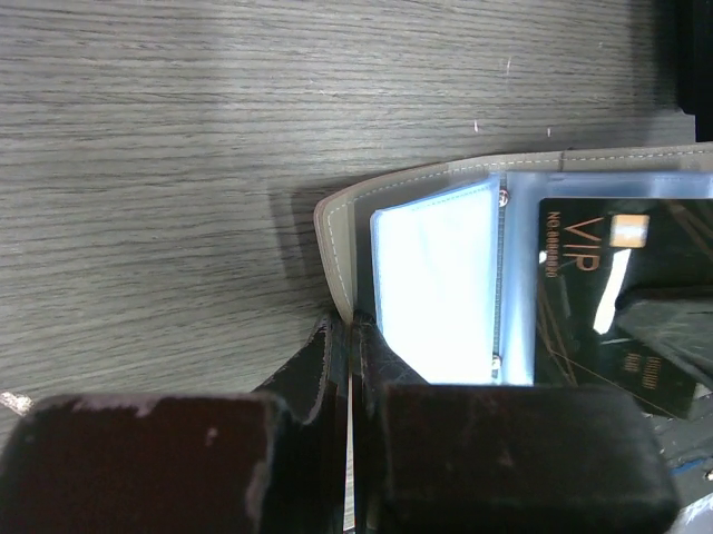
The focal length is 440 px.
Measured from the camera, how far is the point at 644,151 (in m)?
0.152

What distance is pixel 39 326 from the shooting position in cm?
11.9

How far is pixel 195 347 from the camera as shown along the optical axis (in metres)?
0.138

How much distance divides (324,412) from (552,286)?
116mm

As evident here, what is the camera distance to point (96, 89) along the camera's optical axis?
10.6 cm

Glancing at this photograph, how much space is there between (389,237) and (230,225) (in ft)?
0.160

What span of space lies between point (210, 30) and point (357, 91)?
44mm

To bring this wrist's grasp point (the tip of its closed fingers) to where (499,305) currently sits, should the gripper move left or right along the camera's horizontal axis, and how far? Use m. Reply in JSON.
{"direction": "right", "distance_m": 0.058}

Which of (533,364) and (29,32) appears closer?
(29,32)

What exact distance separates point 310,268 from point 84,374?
0.074 meters

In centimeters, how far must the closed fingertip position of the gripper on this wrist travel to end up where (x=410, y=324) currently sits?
2.2

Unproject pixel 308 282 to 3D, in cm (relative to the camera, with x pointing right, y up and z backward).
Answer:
(-1.7, -0.4, -14.7)

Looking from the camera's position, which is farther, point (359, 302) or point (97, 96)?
point (359, 302)

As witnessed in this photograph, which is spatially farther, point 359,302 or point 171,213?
point 359,302

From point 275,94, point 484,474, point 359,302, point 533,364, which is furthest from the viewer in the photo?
point 533,364

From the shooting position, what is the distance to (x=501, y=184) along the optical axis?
15.7 cm

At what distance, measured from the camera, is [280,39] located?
119mm

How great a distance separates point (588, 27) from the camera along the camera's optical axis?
15.7 cm

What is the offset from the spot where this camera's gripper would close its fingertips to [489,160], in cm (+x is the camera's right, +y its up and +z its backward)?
(5.0, 5.7, -0.7)

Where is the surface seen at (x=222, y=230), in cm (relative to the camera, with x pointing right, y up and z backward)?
(-4.0, 1.1, -13.0)

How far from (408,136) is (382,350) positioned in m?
0.075

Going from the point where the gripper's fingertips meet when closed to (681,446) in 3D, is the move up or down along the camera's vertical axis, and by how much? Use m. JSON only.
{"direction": "down", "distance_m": 0.105}

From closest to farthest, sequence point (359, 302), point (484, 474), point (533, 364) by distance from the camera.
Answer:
point (484, 474) < point (359, 302) < point (533, 364)

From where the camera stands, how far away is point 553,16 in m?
0.150

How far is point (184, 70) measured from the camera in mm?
112

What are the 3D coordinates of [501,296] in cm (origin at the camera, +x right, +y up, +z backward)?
(5.6, -1.0, -16.8)

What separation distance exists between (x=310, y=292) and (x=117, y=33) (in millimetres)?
89
